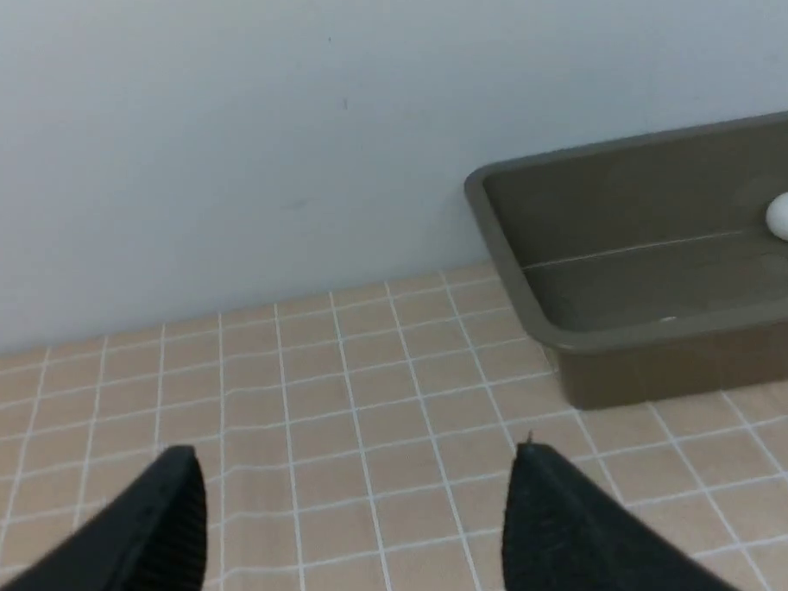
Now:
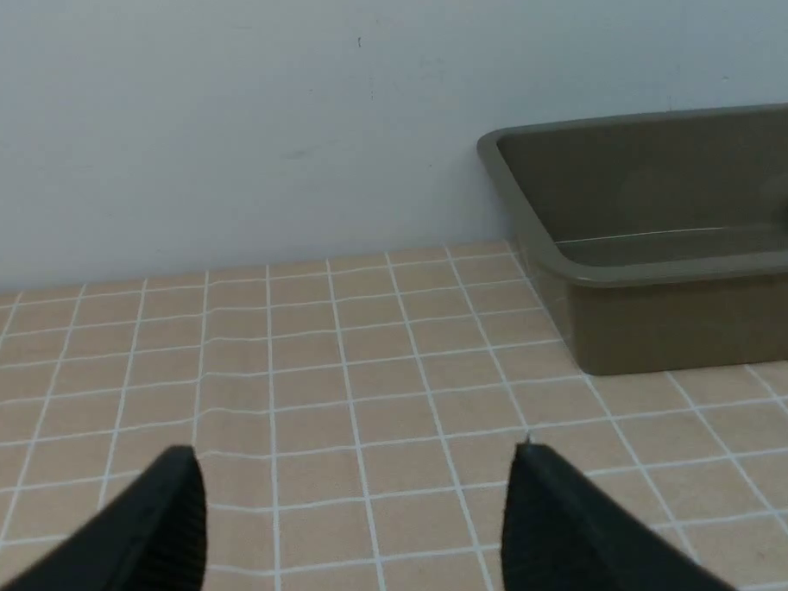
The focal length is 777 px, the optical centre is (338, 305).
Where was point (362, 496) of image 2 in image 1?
[377, 549]
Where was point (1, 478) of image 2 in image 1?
hidden
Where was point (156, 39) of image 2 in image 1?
[152, 114]
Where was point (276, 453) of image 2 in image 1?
[297, 509]
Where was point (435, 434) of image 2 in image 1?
[440, 481]
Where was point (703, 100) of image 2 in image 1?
[678, 120]
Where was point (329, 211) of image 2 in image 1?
[328, 249]
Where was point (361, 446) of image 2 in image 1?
[373, 497]
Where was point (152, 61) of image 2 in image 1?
[150, 134]
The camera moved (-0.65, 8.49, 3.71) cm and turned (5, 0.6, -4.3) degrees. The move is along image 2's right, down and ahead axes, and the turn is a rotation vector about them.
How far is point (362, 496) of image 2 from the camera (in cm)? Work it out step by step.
Match in image 1: (377, 549)
Lens distortion: small
With the camera's turn undone = (377, 549) rotated by (-5, -0.6, 4.3) degrees = (348, 628)
Parallax in y = 628 - 496 = 132 px
Pixels from centre = 628 - 305 = 323 px
Depth = (focal length · move down - pixels from centre · move ahead) / parallax = (777 · 8.49 - 323 · 3.71) / 132 = (6596.73 - 1198.33) / 132 = 5398.4 / 132 = 40.9 cm
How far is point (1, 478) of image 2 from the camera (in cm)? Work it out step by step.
Match in image 1: hidden, so can't triangulate
Depth ≈ 44.0 cm
